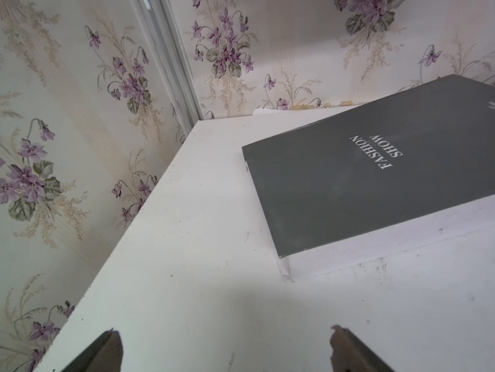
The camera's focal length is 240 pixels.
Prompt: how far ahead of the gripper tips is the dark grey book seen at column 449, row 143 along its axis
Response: 16 cm.

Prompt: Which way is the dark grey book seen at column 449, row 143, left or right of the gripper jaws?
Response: Right.

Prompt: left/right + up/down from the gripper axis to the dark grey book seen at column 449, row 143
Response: Right by 21 cm, then up by 4 cm.

